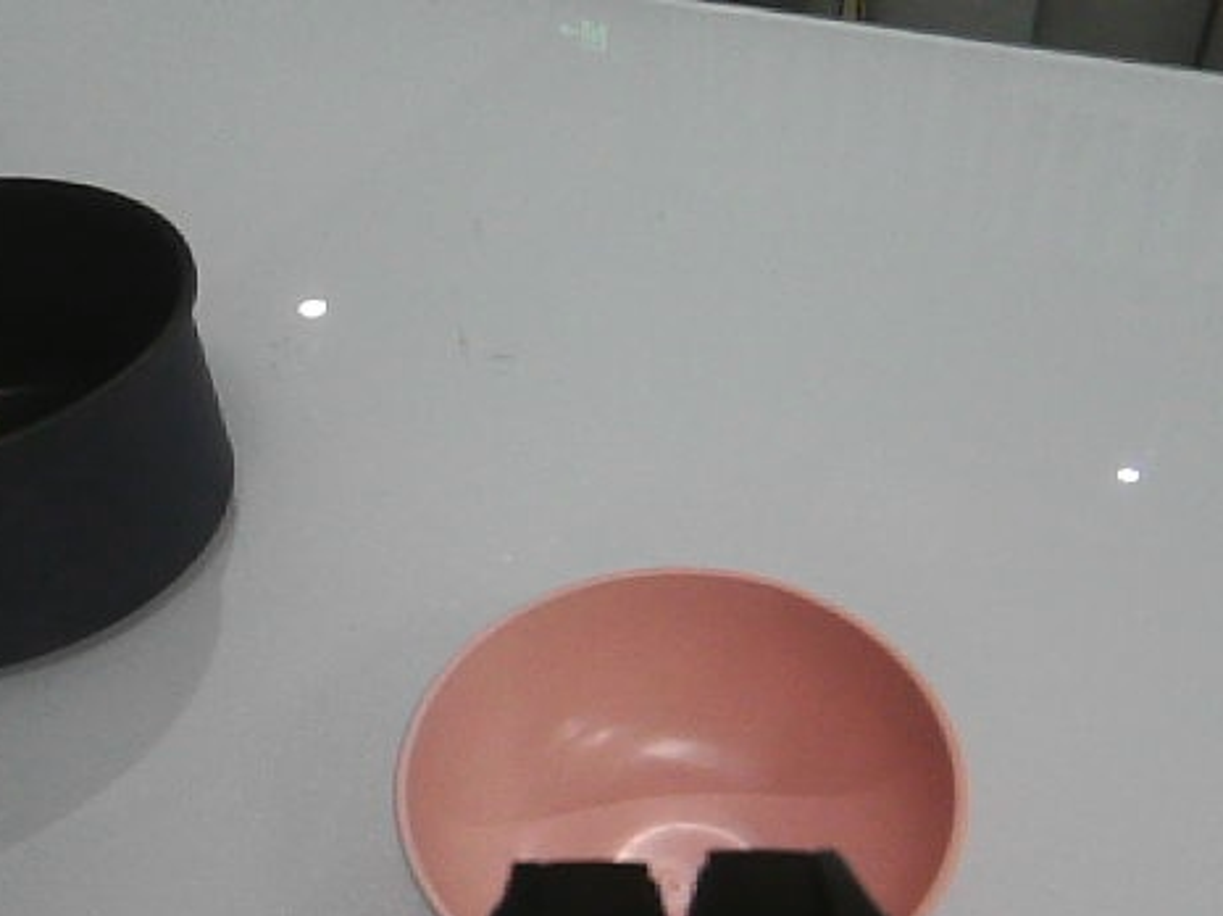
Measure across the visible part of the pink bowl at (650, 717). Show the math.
Physical size ≈ 14.9 cm
Opposite edges: (401, 764), (956, 743)
Size in the image = √((956 − 401)² + (764 − 743)²) = 555 px
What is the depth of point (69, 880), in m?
0.37
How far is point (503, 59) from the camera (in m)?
0.75
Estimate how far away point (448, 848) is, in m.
0.35
